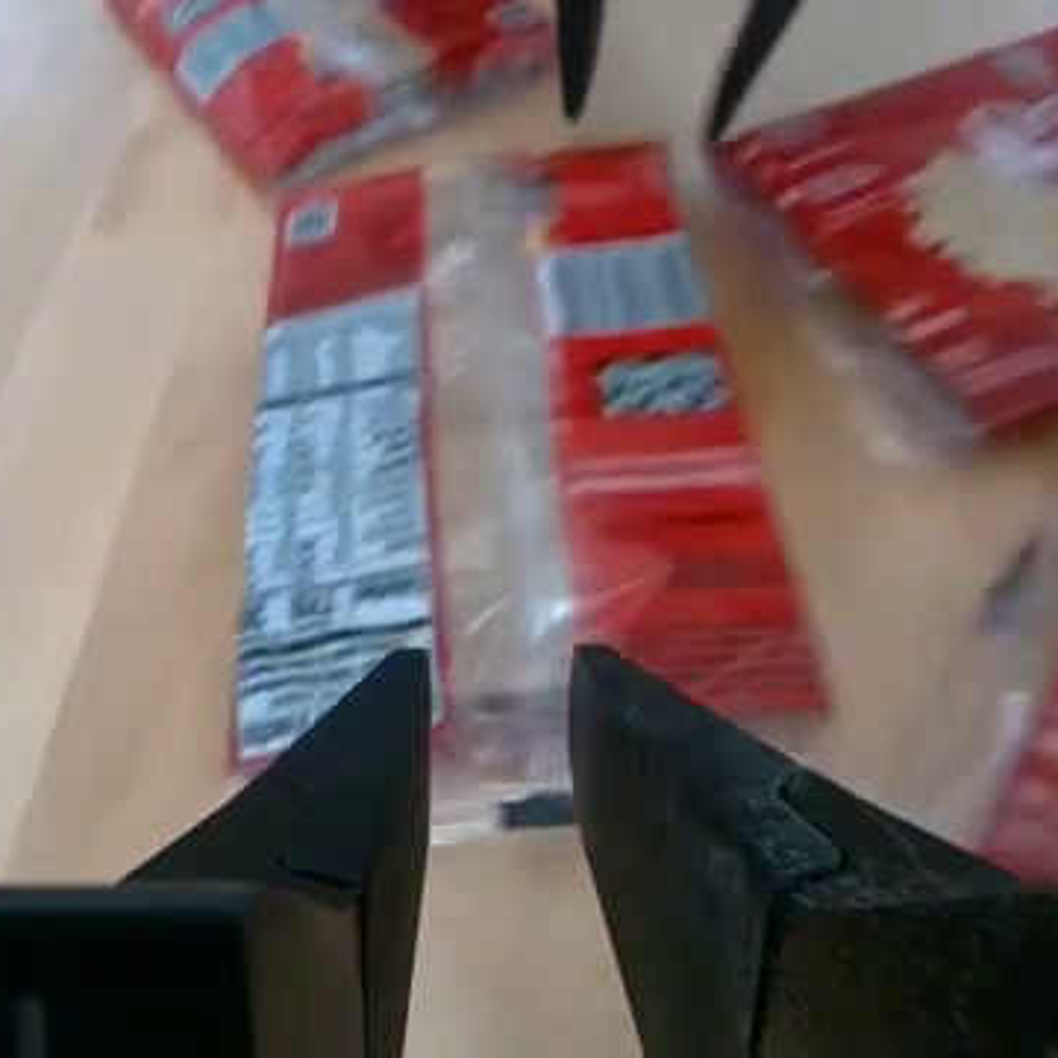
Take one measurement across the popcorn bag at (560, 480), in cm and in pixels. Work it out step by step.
Physical size ~ 9.4 cm
Endpoints: (249, 543), (748, 443)
Apparent size = sqrt((748 - 249)**2 + (543 - 443)**2) = 509 px
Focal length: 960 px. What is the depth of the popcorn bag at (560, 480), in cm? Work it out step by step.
Distance = focal length * physical size / apparent size = 960 * 9.4 / 509 = 17.7 cm
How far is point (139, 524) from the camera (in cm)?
20.9
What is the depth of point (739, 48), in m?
0.220
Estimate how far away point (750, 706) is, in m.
0.147
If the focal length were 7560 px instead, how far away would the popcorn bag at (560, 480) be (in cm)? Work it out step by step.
Distance = focal length * physical size / apparent size = 7560 * 9.4 / 509 = 139.6 cm
